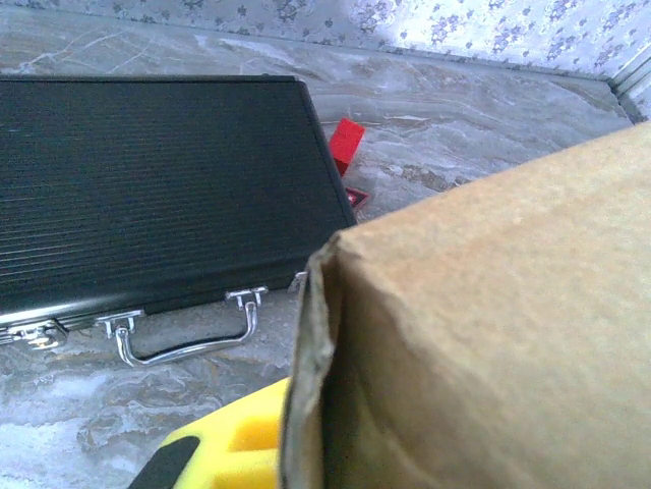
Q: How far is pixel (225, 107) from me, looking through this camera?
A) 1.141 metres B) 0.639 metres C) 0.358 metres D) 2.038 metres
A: C) 0.358 metres
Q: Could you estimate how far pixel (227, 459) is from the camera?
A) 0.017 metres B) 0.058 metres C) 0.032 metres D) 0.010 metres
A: B) 0.058 metres
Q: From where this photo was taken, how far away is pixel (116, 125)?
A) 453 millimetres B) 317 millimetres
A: B) 317 millimetres
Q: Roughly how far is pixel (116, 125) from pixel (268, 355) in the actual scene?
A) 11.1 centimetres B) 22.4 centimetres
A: B) 22.4 centimetres
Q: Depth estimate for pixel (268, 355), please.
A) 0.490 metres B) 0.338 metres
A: B) 0.338 metres
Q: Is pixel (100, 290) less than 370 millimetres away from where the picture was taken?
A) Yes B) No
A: A) Yes
